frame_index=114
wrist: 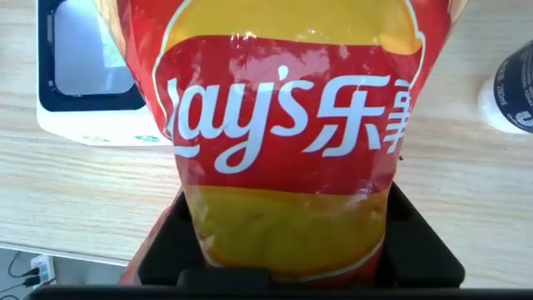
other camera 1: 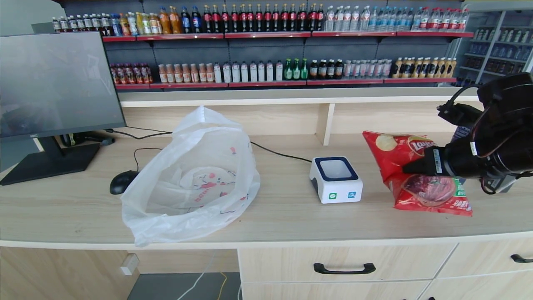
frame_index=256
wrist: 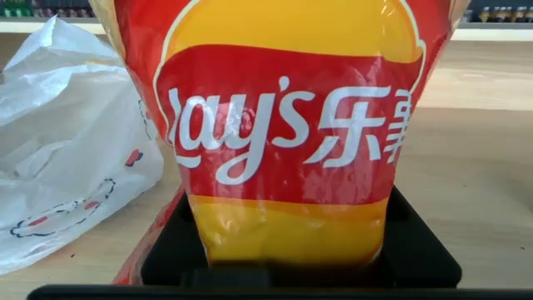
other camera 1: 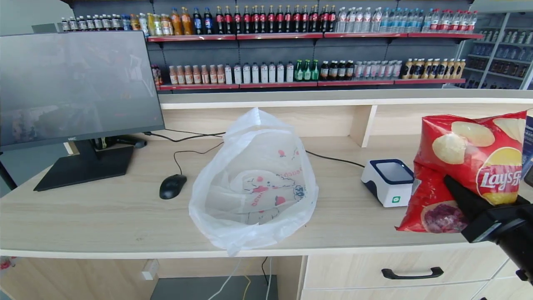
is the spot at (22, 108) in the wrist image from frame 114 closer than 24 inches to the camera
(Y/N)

Y

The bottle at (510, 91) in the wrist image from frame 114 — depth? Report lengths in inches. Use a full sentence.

The camera is separated from the bottle at (510, 91) in the wrist image from frame 114 by 6.4 inches.

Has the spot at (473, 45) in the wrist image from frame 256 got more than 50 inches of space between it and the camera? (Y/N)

N

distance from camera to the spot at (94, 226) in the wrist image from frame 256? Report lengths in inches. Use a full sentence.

Looking through the camera, the spot at (94, 226) in the wrist image from frame 256 is about 11.5 inches away.

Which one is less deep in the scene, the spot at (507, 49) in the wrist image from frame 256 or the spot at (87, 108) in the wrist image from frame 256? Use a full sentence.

For the spot at (507, 49) in the wrist image from frame 256 versus the spot at (87, 108) in the wrist image from frame 256, closer to the camera is the spot at (87, 108) in the wrist image from frame 256.

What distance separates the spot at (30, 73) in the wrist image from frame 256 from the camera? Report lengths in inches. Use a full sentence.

The depth of the spot at (30, 73) in the wrist image from frame 256 is 13.4 inches.

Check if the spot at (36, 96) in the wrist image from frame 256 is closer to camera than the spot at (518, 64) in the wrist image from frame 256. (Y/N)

Y

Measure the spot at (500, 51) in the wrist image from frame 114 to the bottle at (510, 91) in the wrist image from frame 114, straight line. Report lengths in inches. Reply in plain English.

Straight-line distance, the spot at (500, 51) in the wrist image from frame 114 to the bottle at (510, 91) in the wrist image from frame 114: 1.8 inches.

